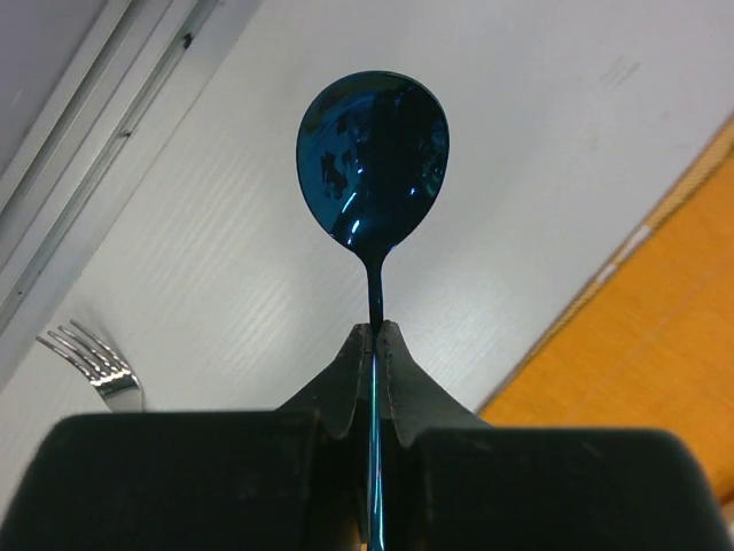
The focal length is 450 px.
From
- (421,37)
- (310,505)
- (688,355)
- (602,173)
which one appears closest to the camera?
(310,505)

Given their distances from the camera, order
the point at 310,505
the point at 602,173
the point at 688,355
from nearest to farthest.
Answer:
the point at 310,505, the point at 602,173, the point at 688,355

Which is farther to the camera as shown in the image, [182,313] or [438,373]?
[438,373]

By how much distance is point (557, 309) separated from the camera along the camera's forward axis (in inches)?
10.62

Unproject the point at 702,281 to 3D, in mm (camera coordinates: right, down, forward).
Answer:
(201, 3, 271)

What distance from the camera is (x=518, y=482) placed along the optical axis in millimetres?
31

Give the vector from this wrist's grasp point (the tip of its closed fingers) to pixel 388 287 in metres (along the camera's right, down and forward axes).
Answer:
(0.008, -0.013, 0.109)

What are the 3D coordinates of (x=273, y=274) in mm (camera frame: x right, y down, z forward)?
(-56, -1, 251)

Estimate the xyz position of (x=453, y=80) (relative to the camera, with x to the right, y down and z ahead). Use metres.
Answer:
(0.042, -0.102, 0.233)

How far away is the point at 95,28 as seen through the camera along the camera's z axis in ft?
0.719

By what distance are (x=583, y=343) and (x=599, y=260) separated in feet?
0.173

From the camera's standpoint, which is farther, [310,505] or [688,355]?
[688,355]

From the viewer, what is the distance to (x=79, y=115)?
230mm

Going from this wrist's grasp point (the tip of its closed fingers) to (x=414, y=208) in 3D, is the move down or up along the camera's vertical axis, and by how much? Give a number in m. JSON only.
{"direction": "up", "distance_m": 0.040}

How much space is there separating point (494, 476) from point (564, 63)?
25.7 cm

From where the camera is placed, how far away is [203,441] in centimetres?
3.3

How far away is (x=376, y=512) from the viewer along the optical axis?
11.1cm

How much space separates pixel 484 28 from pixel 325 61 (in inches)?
3.28

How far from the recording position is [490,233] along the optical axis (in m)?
0.255

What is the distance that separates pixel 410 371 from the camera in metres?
0.101

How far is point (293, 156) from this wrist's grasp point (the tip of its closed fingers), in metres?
0.127

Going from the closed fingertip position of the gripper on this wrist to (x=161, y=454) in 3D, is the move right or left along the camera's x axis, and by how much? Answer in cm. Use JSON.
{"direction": "left", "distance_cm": 1.7}

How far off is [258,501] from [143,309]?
0.251 metres

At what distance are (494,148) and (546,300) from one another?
9.5 cm

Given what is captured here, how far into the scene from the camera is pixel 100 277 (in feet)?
0.800

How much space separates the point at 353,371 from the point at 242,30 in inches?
7.73
